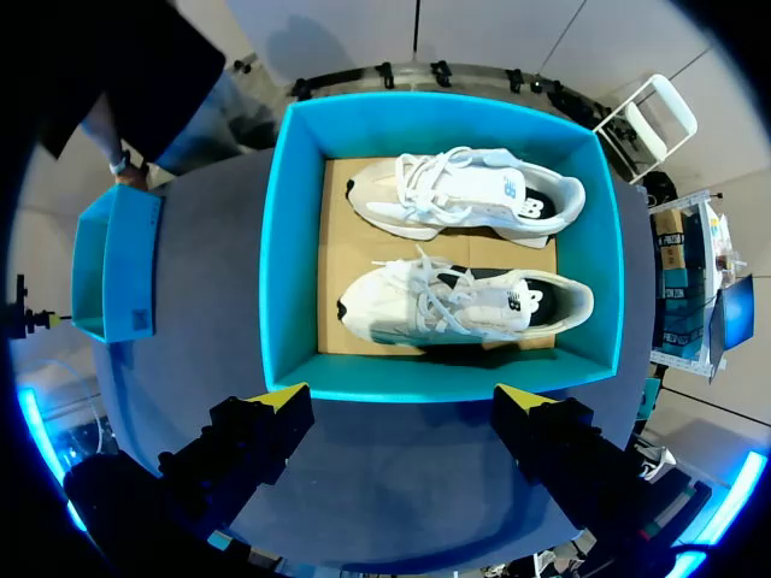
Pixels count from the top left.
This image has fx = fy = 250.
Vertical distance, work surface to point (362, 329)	65 millimeters
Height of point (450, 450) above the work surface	0 millimeters
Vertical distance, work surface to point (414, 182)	93 millimeters
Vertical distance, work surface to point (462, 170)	98 millimeters
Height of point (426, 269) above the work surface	89 millimeters
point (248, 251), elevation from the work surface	0 millimeters
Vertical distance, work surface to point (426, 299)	91 millimeters
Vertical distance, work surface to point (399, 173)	91 millimeters
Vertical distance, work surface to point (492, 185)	99 millimeters
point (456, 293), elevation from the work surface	99 millimeters
